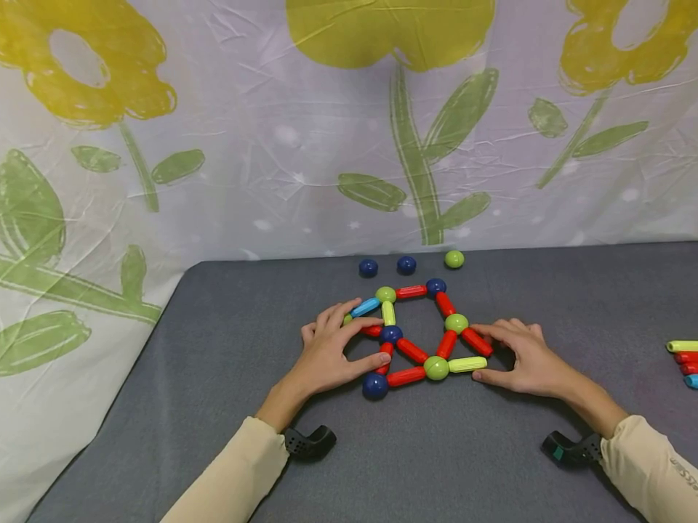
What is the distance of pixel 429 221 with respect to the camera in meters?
0.624

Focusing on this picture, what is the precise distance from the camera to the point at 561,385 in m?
0.390

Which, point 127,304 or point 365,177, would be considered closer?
point 365,177

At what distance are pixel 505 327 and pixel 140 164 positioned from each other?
58.0 cm

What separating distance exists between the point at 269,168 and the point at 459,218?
32.7cm

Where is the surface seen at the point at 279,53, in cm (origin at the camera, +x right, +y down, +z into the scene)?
(-7.6, -25.6, 40.4)

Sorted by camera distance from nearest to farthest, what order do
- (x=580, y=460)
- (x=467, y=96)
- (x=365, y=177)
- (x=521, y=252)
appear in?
(x=580, y=460) → (x=467, y=96) → (x=365, y=177) → (x=521, y=252)

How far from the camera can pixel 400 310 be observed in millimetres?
587

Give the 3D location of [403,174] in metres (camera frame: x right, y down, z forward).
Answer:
(0.084, -0.147, 0.531)

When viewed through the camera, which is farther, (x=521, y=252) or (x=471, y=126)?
(x=521, y=252)

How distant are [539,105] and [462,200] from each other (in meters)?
0.188

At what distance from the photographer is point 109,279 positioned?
1.822 ft

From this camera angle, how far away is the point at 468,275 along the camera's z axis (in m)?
0.617

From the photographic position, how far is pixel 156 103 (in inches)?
18.57

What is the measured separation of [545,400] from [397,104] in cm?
45.9

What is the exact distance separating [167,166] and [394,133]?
338mm

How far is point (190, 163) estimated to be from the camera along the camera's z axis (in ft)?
1.812

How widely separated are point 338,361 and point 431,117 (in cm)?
37.5

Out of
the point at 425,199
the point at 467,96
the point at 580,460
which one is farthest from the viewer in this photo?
the point at 425,199

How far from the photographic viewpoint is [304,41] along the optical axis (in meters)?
0.394

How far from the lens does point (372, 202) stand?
57.9cm

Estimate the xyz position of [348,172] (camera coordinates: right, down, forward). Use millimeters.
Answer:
(1, -145, 524)

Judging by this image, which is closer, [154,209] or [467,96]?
[467,96]
